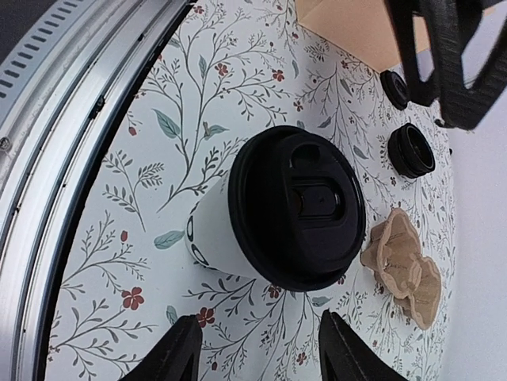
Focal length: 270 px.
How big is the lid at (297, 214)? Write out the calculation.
Real size ≈ 8.5 cm
Endpoints: (286, 126), (308, 290)
Size in pixels = sqrt((308 - 286)^2 + (290 - 126)^2) = 165 px
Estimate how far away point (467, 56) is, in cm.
54.0
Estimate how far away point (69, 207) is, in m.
0.172
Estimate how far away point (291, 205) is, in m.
0.114
